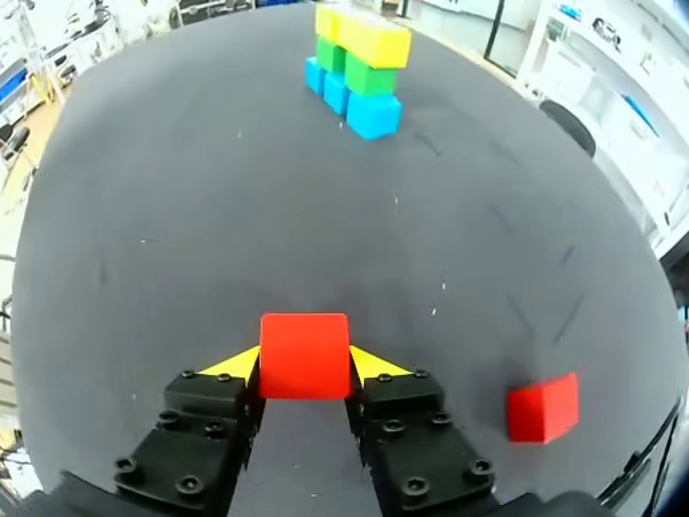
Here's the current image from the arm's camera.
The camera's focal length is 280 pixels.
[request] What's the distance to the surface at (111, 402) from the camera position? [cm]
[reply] 9.9 centimetres
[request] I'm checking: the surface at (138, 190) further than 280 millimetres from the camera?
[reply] no
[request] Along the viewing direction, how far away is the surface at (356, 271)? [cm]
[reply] 15.5 centimetres
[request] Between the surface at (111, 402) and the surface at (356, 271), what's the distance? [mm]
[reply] 159 millimetres
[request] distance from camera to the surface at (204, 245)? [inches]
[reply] 6.0 inches
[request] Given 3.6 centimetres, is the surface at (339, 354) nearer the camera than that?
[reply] no
